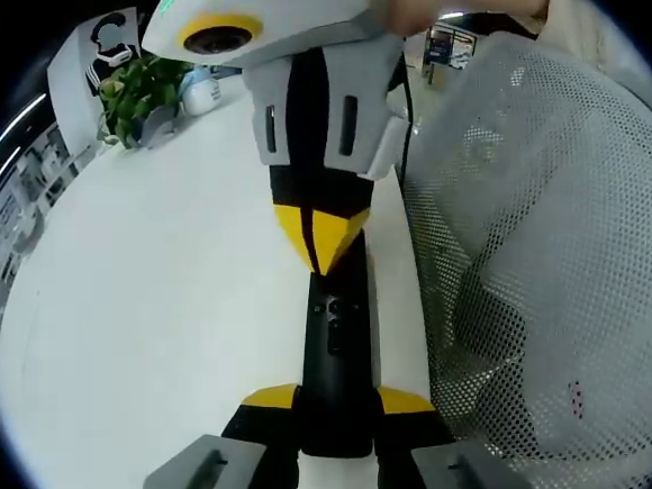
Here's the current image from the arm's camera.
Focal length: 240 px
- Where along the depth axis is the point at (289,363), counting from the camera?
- 0.132 m from the camera.
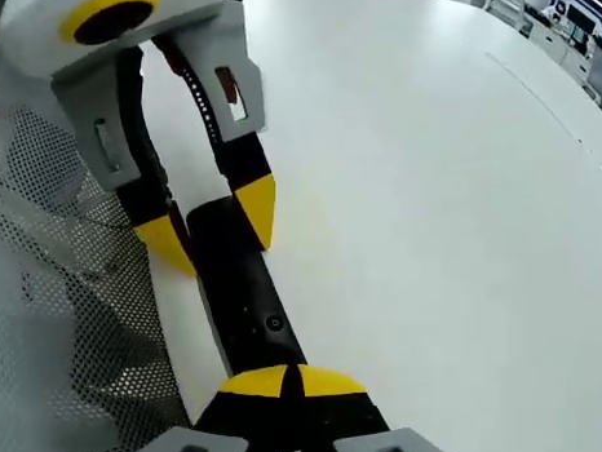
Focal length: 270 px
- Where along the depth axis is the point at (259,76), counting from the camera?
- 0.109 m from the camera.
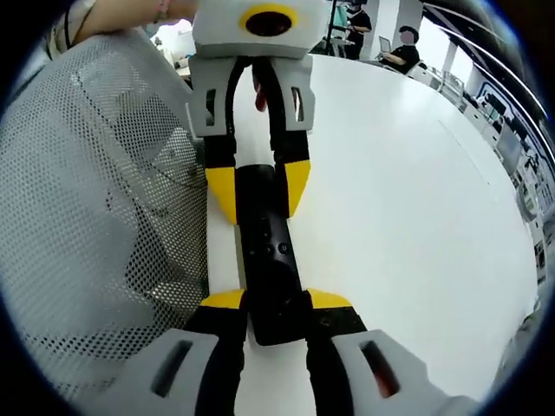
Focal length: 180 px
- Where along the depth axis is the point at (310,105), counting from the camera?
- 0.118 m from the camera.
